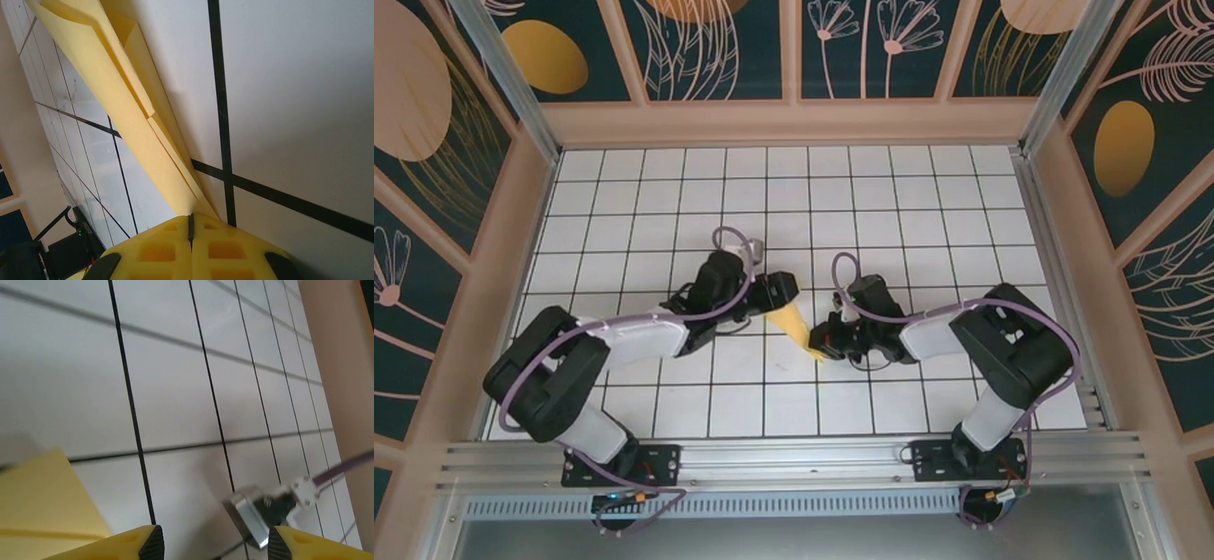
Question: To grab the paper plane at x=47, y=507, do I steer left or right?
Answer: left

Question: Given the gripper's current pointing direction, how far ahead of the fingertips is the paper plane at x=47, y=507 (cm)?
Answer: around 4.1 centimeters

